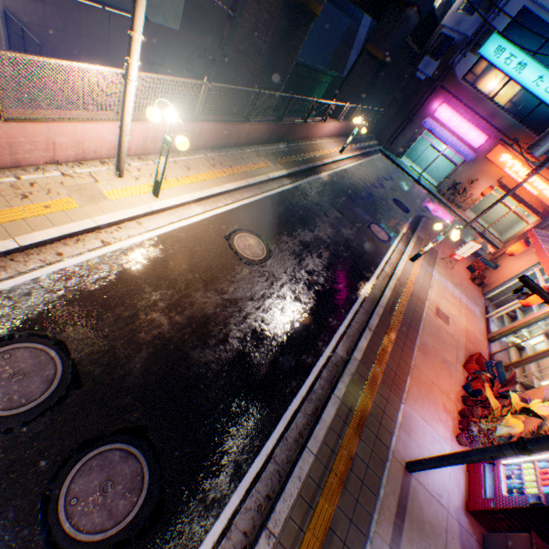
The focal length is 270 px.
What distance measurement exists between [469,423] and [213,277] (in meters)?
7.76

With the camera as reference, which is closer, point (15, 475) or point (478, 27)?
point (15, 475)

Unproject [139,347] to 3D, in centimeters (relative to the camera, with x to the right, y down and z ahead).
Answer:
(-248, 135, 504)

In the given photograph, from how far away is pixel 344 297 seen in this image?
29.3 ft

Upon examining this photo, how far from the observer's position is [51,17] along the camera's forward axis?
12.8m

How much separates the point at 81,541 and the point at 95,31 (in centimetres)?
2075

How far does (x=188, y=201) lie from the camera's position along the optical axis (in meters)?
7.87

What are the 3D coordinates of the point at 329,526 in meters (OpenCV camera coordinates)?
(0.92, 4.17, 4.54)

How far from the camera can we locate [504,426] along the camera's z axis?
250 inches

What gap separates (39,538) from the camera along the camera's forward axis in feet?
10.6

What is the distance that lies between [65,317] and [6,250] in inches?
61.4

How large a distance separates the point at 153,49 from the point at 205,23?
4.22 m

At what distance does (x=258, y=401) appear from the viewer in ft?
18.0

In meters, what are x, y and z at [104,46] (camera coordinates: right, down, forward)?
(-9.44, -12.62, 15.21)

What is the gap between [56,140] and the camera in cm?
599

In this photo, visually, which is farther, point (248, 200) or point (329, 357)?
point (248, 200)

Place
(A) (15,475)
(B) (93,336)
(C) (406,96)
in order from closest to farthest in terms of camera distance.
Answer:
(A) (15,475) → (B) (93,336) → (C) (406,96)

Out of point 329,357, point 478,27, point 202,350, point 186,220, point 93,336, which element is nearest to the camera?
point 93,336

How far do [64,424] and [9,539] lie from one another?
119 cm

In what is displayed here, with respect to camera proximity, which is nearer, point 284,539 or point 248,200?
point 284,539

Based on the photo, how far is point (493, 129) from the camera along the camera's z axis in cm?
2139

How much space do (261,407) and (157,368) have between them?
2.13 m

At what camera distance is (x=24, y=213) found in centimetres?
532
